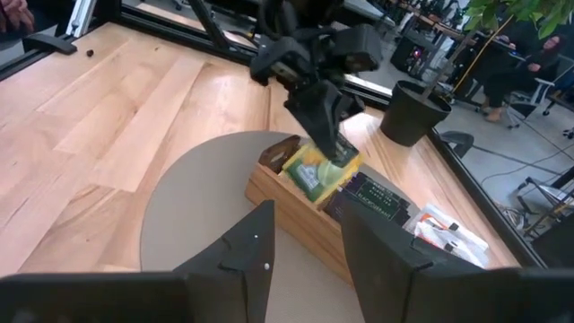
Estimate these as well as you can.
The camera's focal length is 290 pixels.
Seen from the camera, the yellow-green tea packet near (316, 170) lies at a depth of 327 mm.
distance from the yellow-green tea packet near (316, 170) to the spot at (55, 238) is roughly 245 mm
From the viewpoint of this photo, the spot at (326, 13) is 332 mm away.
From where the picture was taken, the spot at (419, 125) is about 556 mm away.
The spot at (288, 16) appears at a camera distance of 334 mm.
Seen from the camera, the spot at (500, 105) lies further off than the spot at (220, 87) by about 3536 mm.
